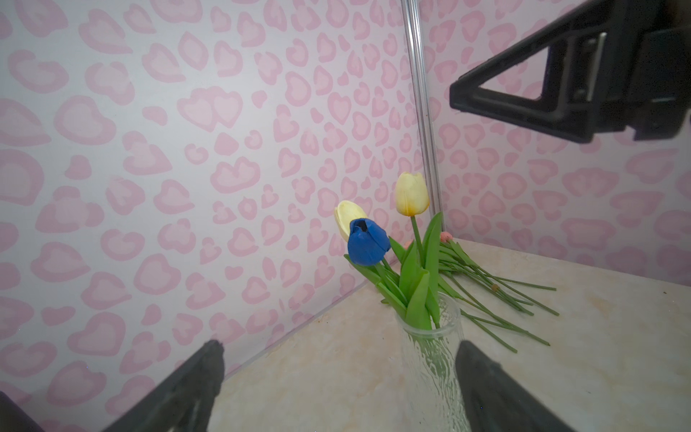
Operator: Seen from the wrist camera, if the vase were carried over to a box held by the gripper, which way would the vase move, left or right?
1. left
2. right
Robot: 1
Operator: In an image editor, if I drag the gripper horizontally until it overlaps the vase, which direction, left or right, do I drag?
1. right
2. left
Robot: 1
